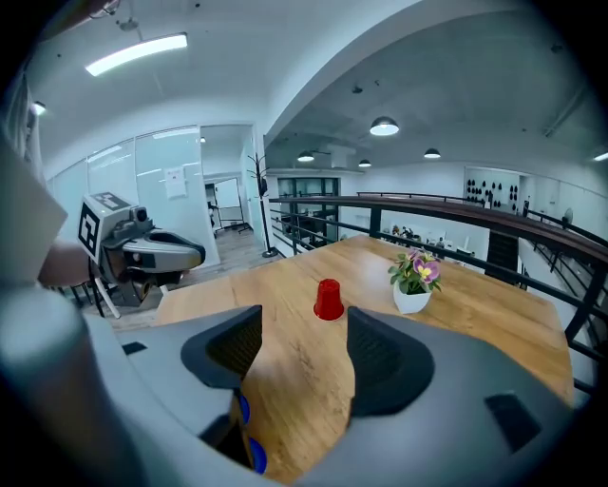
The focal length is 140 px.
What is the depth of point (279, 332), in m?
0.277
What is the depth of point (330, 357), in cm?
21.6
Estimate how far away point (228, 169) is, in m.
3.928
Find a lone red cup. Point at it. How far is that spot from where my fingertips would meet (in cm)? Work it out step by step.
Where the fingertips would meet: at (296, 307), depth: about 10.7 cm
Lone red cup: at (328, 300), depth: about 28.8 cm
Ahead = object depth - fingertip depth = 28.8 - 10.7 = 18.1 cm
Right of the fingertips: about 5.6 cm
Down from the fingertips: about 7.5 cm
Distance = sqrt(ahead^2 + right^2 + down^2) = sqrt(18.1^2 + 5.6^2 + 7.5^2) = 20.4 cm
